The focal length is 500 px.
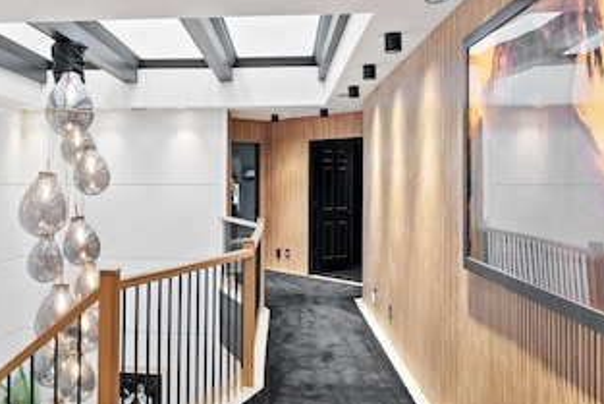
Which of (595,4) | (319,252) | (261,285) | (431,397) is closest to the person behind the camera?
(595,4)

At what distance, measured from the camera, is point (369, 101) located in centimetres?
630

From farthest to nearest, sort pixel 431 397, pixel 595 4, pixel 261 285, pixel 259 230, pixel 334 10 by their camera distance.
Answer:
pixel 261 285 → pixel 259 230 → pixel 431 397 → pixel 334 10 → pixel 595 4

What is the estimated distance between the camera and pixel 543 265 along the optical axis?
6.71 ft

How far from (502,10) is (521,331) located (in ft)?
4.44

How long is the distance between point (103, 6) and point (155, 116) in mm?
3885

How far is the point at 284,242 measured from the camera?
29.1ft

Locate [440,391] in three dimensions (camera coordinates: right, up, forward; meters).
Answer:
(0.82, -1.18, 3.45)

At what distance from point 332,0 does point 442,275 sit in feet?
6.04

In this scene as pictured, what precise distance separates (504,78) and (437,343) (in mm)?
1900

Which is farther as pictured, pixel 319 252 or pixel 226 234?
pixel 319 252

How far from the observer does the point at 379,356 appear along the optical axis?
4742 millimetres

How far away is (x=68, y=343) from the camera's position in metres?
3.28

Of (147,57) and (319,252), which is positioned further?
(319,252)

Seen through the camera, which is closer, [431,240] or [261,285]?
[431,240]

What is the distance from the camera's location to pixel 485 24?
2488mm

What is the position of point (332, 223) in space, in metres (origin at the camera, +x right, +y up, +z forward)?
(0.42, -0.34, 8.75)

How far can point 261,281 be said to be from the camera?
560 cm

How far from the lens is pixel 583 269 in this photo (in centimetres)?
180

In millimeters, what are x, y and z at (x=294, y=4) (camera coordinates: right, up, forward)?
(-65, 1102, 2806)

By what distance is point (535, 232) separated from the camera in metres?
2.11

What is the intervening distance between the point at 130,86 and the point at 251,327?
142 inches

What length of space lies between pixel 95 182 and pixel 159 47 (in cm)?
194
